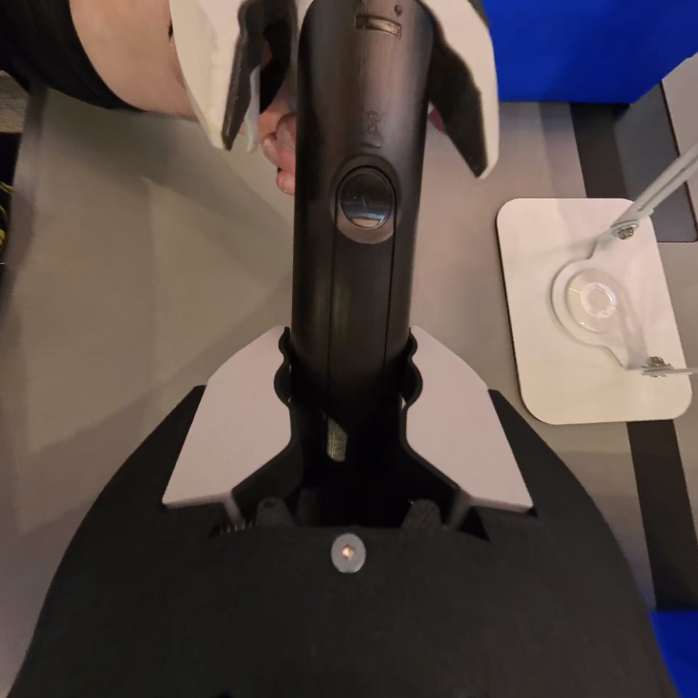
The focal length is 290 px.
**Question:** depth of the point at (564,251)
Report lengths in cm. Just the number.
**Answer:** 29.7

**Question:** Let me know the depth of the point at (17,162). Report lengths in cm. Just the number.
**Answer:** 28.1

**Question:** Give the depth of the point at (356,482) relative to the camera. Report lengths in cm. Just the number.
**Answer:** 11.2

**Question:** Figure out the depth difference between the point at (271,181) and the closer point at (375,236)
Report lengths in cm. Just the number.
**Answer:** 19.4

